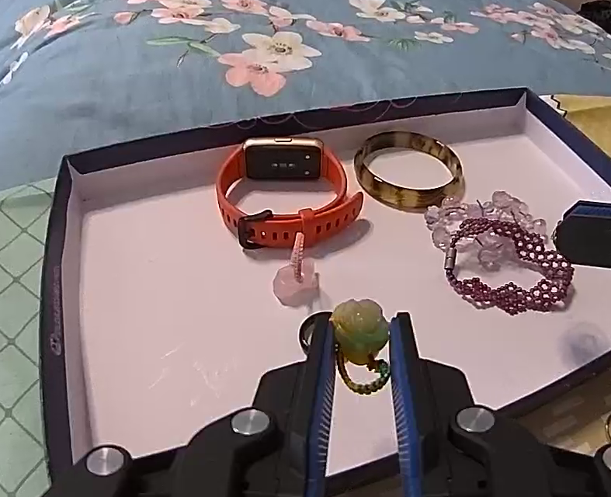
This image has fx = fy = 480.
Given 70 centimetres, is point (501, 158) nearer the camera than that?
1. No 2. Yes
2
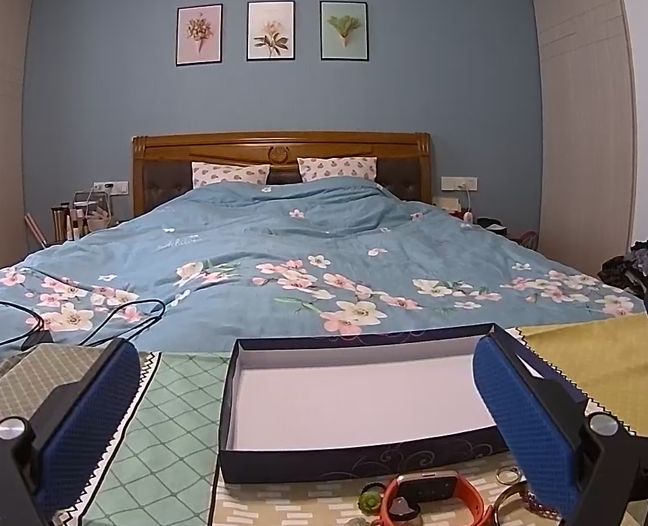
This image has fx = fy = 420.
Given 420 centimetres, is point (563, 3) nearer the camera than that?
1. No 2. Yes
2
